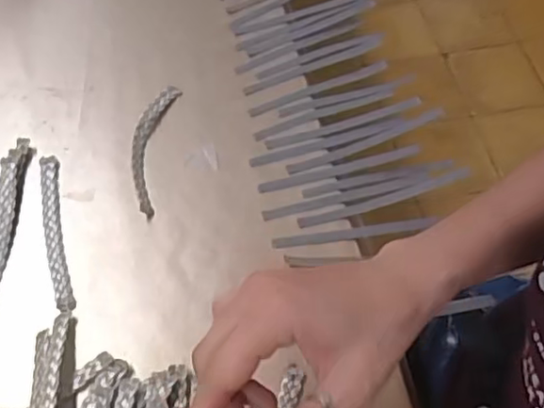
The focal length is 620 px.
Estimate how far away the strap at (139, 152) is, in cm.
51.2
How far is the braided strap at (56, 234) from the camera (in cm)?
48.2
